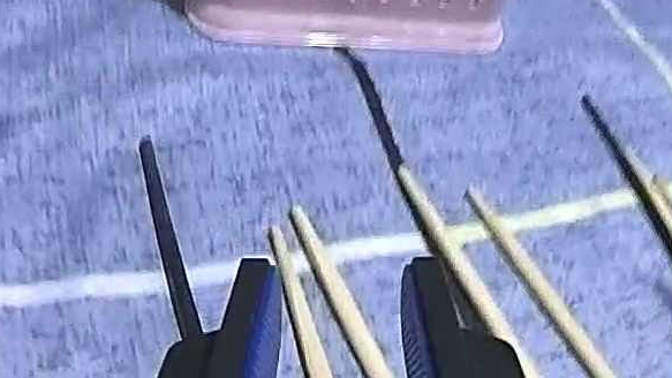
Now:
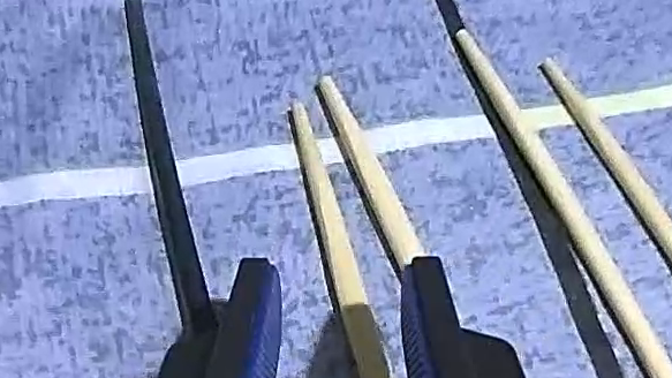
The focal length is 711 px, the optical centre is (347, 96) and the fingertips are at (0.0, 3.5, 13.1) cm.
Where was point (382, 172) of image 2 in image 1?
[339, 277]
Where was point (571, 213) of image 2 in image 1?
[486, 307]
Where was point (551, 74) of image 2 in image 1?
[473, 198]
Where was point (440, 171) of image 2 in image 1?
[384, 276]
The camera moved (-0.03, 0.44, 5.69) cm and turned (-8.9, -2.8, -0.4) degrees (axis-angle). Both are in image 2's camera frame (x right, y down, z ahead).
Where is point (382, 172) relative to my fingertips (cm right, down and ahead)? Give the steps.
In image 1: (339, 277)
Lens distortion: small
Without the rotation = (339, 277) rotated by (8.9, 2.8, 0.4) degrees = (373, 163)
Shift in x = 373 - 382 = -9 px, too small to triangulate
Estimated depth ≈ 16.4 cm
Right of the camera = (x - centre x) × depth / focal length = (382 - 347) × 16.4 / 711 = 0.8 cm
Down from the camera = (y - centre y) × depth / focal length = (172 - 96) × 16.4 / 711 = 1.8 cm
Offset = (right, down, depth) - fingertips = (0.8, 1.8, 16.4) - (0.0, 3.5, 13.1) = (0.8, -1.7, 3.3) cm
Between the fingers? no
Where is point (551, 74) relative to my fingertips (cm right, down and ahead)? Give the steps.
In image 1: (473, 198)
Lens distortion: too large to triangulate
Estimated depth ≈ 19.5 cm
Right of the camera ≈ 5.8 cm
Down from the camera ≈ -0.6 cm
Offset = (right, down, depth) - fingertips = (5.8, -0.6, 19.5) - (0.0, 3.5, 13.1) = (5.8, -4.1, 6.4) cm
Between the fingers? no
